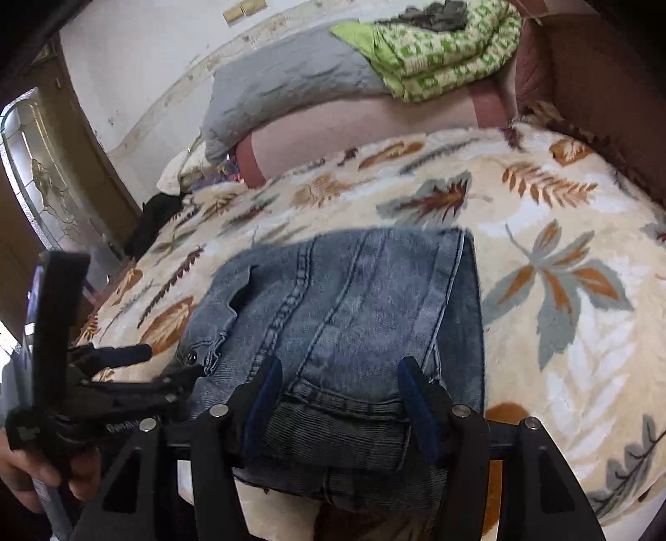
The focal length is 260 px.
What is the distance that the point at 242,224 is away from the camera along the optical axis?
47.6 cm

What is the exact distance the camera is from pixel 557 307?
0.135m

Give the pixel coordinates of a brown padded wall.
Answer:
(604, 83)

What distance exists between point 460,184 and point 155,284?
0.590 metres

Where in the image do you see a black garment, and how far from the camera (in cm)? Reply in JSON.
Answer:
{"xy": [154, 221], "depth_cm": 74.5}

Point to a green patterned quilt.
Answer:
(437, 50)

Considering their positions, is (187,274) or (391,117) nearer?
(187,274)

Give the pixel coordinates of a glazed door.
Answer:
(42, 179)

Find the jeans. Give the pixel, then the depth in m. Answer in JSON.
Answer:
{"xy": [354, 300], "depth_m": 0.159}

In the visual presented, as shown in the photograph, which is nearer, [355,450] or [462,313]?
[355,450]

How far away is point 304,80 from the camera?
47.9 centimetres

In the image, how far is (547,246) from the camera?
6.86 inches

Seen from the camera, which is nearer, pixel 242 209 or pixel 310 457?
pixel 310 457

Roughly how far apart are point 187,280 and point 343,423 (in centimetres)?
40.6

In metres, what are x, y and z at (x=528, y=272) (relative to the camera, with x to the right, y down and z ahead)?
(0.156, -0.017, 0.167)

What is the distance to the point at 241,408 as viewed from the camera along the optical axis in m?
0.077

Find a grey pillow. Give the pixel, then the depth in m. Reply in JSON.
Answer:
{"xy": [291, 88], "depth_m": 0.498}

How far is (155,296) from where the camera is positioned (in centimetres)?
41.0

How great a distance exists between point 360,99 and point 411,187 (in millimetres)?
383

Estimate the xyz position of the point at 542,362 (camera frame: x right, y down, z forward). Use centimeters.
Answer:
(13.0, 4.3, 11.9)

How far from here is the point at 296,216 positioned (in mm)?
400

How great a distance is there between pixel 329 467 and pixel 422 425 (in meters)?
0.056

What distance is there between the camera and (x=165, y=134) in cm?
84.0
